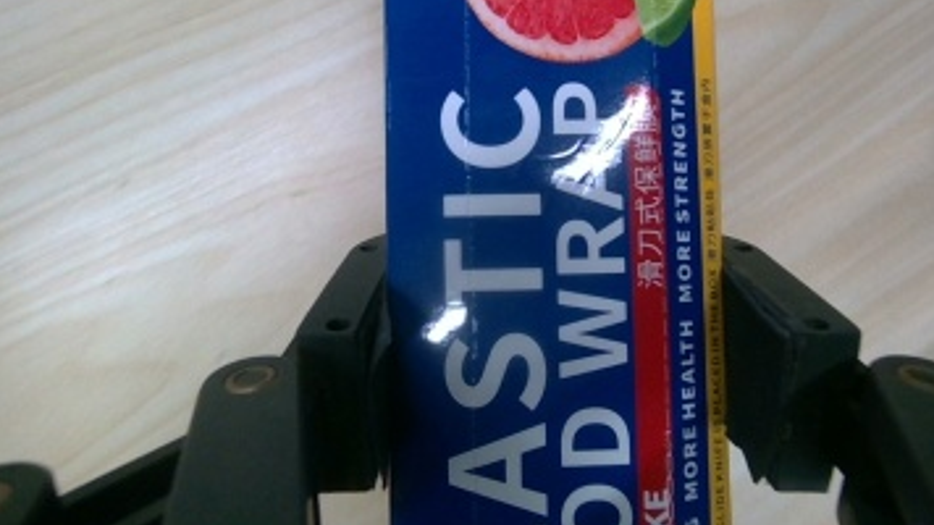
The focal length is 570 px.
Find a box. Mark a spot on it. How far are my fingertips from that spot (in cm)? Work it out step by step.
Where the fingertips would meet: at (542, 277), depth ~ 11.4 cm
Box: at (560, 455), depth ~ 8.4 cm
Forward = object depth - fingertip depth = 8.4 - 11.4 = -3.0 cm
Right of the fingertips ~ 0.0 cm
Down from the fingertips ~ 2.4 cm
Straight-line distance = sqrt(forward**2 + right**2 + down**2) = sqrt((-3.0)**2 + 0.0**2 + 2.4**2) = 3.8 cm
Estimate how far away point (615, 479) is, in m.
0.084
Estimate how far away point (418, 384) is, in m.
0.084
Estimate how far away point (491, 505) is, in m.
0.083
